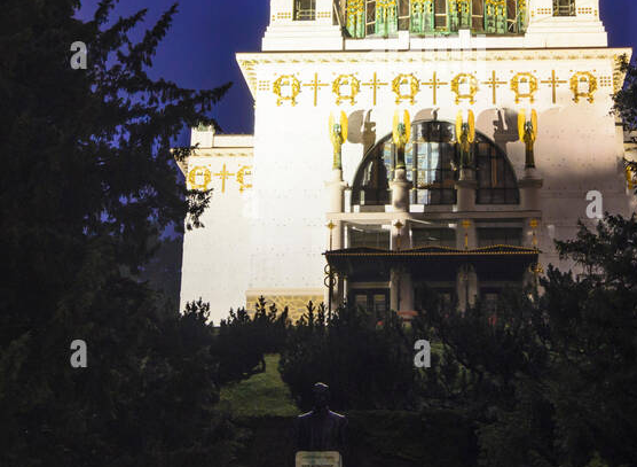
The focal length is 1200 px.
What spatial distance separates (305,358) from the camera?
22167 millimetres

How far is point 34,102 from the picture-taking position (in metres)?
16.3

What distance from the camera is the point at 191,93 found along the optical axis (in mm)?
17928

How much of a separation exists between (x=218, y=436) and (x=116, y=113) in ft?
15.7

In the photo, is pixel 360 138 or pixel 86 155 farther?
pixel 360 138

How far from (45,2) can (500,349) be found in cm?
929

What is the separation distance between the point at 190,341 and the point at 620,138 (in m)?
27.1

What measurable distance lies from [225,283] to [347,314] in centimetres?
2014

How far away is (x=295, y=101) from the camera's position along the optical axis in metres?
43.3

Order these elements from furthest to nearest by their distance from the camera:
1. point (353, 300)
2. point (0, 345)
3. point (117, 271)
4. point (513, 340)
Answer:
point (353, 300) > point (513, 340) > point (117, 271) > point (0, 345)

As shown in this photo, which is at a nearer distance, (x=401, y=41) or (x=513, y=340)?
(x=513, y=340)

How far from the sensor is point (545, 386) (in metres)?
16.2

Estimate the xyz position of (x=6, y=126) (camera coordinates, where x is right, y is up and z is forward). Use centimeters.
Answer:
(-394, 137, 1553)

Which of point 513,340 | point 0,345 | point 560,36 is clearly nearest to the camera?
point 0,345

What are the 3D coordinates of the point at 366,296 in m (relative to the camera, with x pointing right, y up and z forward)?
(1.55, -2.01, 38.95)

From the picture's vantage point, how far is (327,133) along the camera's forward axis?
4275 centimetres

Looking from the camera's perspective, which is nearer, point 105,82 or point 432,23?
point 105,82

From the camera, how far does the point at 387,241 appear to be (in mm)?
41349

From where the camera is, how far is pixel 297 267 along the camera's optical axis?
4190 cm

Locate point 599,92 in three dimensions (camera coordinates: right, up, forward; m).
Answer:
(10.05, 5.00, 41.96)

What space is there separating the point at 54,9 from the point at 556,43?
28179mm

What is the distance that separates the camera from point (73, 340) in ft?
47.7

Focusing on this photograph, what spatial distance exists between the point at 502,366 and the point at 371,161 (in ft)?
76.6
